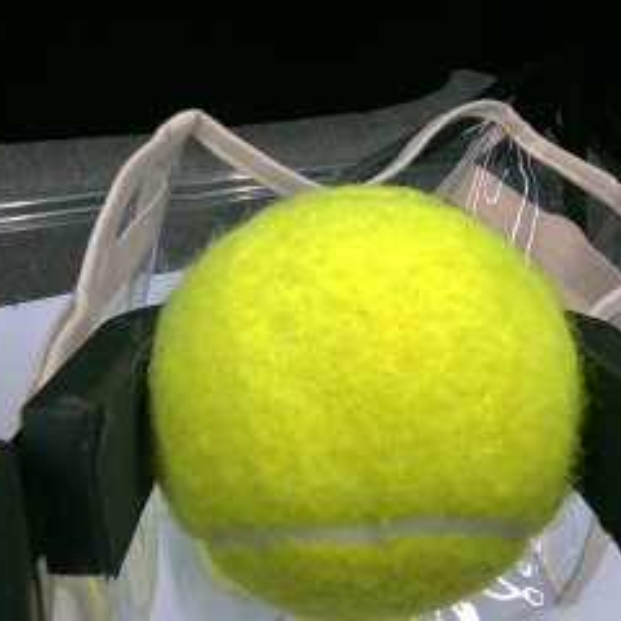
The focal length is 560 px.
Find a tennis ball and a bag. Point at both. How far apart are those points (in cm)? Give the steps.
Tennis ball: at (363, 366), depth ≈ 6.7 cm
Bag: at (544, 213), depth ≈ 31.9 cm
Gap across the image ≈ 14.3 cm
Depth gap = 31.9 - 6.7 = 25.2 cm
Distance = √(gap across the image² + depth gap²) = √(14.3² + 25.2²) = 29.0 cm
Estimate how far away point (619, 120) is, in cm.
137.4
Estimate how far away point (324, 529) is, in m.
0.069
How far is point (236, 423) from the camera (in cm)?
7.0
